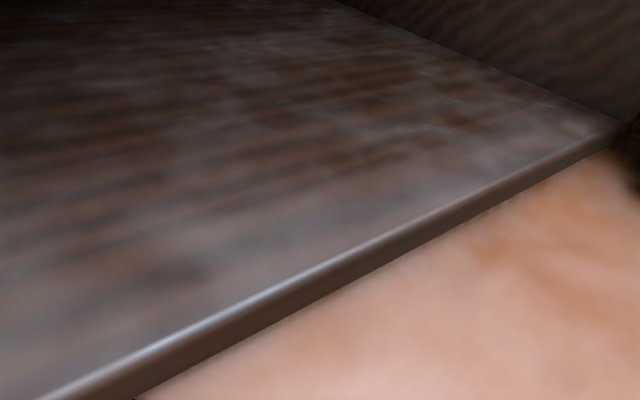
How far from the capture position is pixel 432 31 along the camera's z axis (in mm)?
421

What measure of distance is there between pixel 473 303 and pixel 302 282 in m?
0.084

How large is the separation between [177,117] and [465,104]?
0.211 m

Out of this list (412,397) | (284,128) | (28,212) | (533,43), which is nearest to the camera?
(412,397)

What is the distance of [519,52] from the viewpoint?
354 mm

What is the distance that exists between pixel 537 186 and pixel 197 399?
24.1 cm

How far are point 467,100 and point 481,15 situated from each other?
12.2cm

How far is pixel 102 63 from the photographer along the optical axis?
0.964 feet

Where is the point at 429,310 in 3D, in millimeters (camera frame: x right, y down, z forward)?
(49, 50, 175)

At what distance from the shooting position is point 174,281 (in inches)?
5.78

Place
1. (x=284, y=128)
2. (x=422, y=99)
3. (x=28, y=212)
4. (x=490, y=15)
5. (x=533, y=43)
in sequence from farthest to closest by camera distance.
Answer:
(x=490, y=15) > (x=533, y=43) > (x=422, y=99) > (x=284, y=128) > (x=28, y=212)

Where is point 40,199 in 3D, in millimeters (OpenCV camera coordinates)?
(-125, 0, 174)

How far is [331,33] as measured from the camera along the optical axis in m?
0.411

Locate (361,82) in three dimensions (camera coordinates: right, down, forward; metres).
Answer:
(0.034, -0.095, 0.315)

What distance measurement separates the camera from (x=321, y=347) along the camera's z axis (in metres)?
0.156

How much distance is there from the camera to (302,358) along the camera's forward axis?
15.1 cm

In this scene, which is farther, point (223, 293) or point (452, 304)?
point (452, 304)

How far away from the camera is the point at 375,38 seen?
0.413 metres

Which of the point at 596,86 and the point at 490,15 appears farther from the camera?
the point at 490,15

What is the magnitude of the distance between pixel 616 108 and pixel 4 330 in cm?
39.8

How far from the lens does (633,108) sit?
0.977ft

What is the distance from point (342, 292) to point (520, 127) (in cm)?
19.3

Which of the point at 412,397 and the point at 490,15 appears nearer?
the point at 412,397
